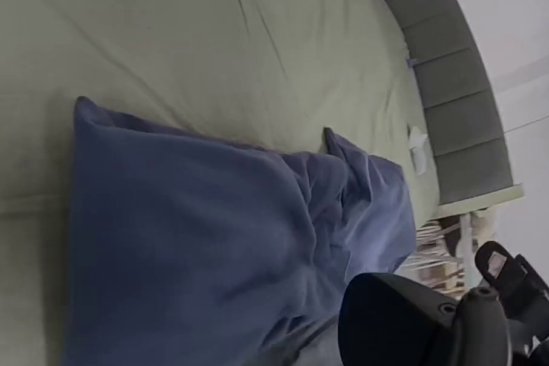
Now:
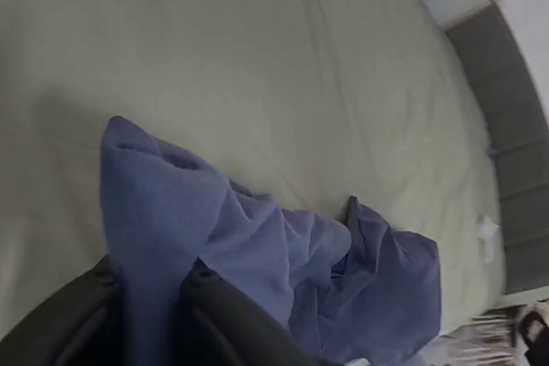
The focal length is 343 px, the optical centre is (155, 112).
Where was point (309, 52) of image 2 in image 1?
out of view
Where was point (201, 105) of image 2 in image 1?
out of view
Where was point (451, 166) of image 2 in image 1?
[375, 79]
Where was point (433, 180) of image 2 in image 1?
[358, 93]
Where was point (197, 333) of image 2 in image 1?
on the gripper
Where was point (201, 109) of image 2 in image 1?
out of view
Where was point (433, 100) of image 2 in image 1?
[348, 8]
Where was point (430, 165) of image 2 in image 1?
[353, 76]
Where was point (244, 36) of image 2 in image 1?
out of view
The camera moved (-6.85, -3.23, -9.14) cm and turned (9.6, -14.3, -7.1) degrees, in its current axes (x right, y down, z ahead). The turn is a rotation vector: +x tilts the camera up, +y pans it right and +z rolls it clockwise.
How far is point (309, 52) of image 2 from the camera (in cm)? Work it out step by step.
Match in image 1: out of view, so can't triangulate
Estimated depth ≈ 35.3 cm
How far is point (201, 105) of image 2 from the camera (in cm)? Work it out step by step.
Match in image 1: out of view, so can't triangulate
Estimated depth ≈ 24.7 cm
